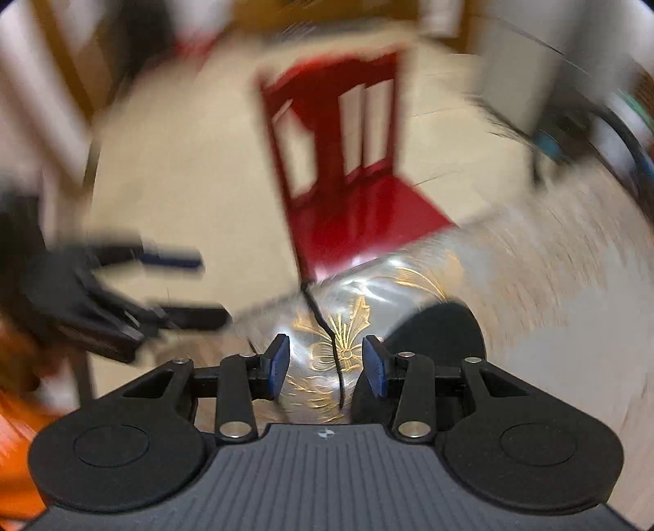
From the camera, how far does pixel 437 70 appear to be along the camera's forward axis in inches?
79.31

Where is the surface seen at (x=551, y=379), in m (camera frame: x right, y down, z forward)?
(0.220, 0.110, 0.225)

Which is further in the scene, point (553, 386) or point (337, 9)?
point (337, 9)

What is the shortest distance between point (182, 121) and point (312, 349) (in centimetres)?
216.6

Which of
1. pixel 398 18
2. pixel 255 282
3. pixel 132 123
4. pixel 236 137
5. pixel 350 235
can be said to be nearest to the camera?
pixel 350 235

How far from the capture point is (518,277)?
28.3 centimetres

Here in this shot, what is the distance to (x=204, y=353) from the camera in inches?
10.32

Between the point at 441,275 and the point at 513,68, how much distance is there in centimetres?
184.0

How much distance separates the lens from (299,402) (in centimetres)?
23.8

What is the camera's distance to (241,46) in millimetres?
2565

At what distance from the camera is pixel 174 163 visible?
1.570 m

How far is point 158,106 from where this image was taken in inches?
79.29

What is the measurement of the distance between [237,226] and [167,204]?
0.458 metres

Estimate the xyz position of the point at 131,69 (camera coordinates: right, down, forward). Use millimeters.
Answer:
(-2236, -2275, 2418)

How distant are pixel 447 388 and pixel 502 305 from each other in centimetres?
23.7

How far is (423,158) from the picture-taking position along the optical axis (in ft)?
4.767

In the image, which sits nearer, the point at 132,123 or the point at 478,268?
the point at 478,268

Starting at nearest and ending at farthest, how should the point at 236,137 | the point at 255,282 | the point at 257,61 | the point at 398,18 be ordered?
the point at 255,282
the point at 236,137
the point at 257,61
the point at 398,18

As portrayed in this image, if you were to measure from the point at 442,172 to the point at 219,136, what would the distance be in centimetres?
130.3

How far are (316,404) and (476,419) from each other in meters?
0.203

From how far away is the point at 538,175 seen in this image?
1210 mm

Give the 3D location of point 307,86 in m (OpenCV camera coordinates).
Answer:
(-0.038, -0.355, 0.525)

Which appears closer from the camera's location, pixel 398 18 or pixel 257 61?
pixel 257 61
